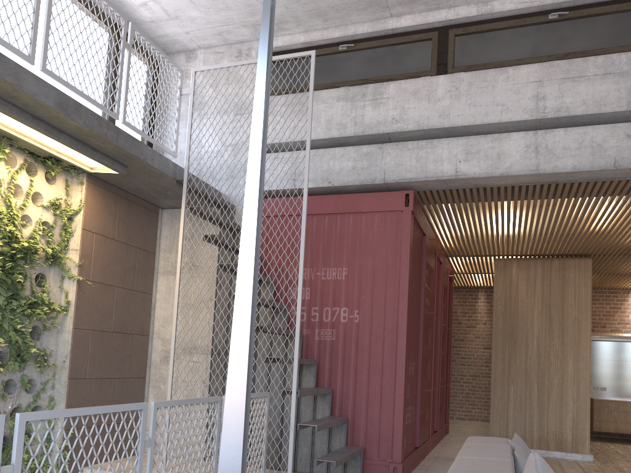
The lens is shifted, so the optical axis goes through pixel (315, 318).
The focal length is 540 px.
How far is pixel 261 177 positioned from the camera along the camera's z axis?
80.0 inches

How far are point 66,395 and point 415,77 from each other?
193 inches

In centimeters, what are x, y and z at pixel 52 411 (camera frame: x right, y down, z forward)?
(-124, 44, 255)

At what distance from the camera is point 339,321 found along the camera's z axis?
5.94 m

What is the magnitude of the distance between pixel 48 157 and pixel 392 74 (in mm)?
3684

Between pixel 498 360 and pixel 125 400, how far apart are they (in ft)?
19.3

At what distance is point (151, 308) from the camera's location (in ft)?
21.4

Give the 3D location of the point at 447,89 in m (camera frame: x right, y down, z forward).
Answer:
(1.39, -2.40, 5.67)

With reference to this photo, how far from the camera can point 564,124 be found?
5434 mm

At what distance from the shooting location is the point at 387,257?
19.2 ft

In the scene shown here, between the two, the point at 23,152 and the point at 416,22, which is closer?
the point at 23,152

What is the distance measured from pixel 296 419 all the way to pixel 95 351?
223cm

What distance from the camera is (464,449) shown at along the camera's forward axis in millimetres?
3491

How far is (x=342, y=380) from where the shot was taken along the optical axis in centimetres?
588

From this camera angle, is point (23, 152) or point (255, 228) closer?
point (255, 228)

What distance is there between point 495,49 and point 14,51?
4502 mm

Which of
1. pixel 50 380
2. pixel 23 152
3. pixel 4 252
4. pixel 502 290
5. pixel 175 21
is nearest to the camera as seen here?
pixel 4 252

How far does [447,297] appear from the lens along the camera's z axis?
27.9ft

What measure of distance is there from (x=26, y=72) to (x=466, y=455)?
13.0 ft

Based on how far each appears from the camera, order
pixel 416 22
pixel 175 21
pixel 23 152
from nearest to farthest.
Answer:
pixel 23 152 < pixel 416 22 < pixel 175 21

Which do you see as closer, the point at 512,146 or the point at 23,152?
the point at 23,152

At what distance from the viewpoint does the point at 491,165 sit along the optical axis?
5444 mm

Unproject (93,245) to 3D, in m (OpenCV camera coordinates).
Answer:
(-2.30, -0.75, 5.60)
